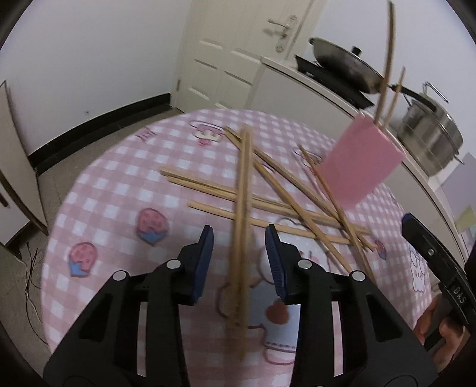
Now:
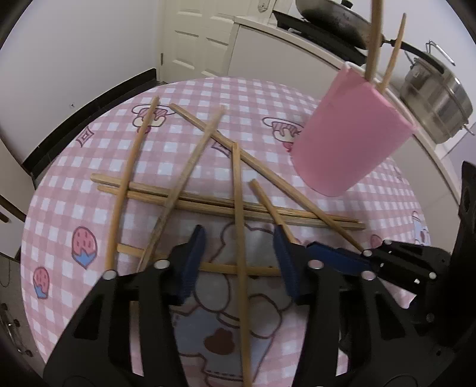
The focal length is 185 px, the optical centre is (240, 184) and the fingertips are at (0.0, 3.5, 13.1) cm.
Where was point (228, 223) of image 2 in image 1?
[280, 218]
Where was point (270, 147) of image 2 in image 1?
[301, 170]
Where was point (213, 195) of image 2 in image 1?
[267, 197]
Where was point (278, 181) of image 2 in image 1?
[312, 194]
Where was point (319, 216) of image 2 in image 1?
[340, 221]
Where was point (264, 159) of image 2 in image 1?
[299, 178]
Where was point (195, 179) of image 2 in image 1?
[252, 185]
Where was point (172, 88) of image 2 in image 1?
[220, 113]
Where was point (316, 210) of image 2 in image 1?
[337, 215]
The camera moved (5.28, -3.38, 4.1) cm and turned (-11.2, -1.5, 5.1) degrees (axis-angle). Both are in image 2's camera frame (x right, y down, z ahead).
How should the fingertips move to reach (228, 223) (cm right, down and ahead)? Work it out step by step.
In image 1: (280, 218)
Lens distortion: small
With the camera's turn undone = (280, 218) rotated by (11.2, 1.5, -5.1) degrees = (286, 178)
Disparity in x = 286 - 228 = 58 px
Pixels from centre = 286 - 240 = 46 px
Depth = (focal length * move right - pixels from centre * move ahead) / disparity = (185 * 5.28 - 46 * 4.1) / 58 = (976.8 - 188.6) / 58 = 788.2 / 58 = 13.6 cm
Right of the camera = (x - centre x) * depth / focal length = (228 - 240) * 13.6 / 185 = -0.9 cm
Down from the camera = (y - centre y) * depth / focal length = (223 - 184) * 13.6 / 185 = 2.9 cm
From the fingertips = (right, down, depth) - fingertips = (-0.9, 2.9, 13.6) - (0.0, 3.5, 13.1) = (-0.9, -0.6, 0.5) cm
If I closed now, would that point be between the fingertips? maybe
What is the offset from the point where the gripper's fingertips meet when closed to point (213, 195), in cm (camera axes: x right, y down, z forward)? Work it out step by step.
In image 1: (267, 197)
Lens distortion: small
With the camera's turn undone = (267, 197) rotated by (11.2, 1.5, -5.1) degrees = (272, 158)
Disparity in x = 272 - 213 = 59 px
Pixels from centre = 272 - 240 = 32 px
Depth = (focal length * move right - pixels from centre * move ahead) / disparity = (185 * 5.28 - 32 * 4.1) / 59 = (976.8 - 131.2) / 59 = 845.6 / 59 = 14.3 cm
Right of the camera = (x - centre x) * depth / focal length = (213 - 240) * 14.3 / 185 = -2.1 cm
Down from the camera = (y - centre y) * depth / focal length = (195 - 184) * 14.3 / 185 = 0.9 cm
From the fingertips = (right, down, depth) - fingertips = (-2.1, 0.9, 14.3) - (0.0, 3.5, 13.1) = (-2.1, -2.6, 1.2) cm
If I closed now, would that point be between the fingertips? no
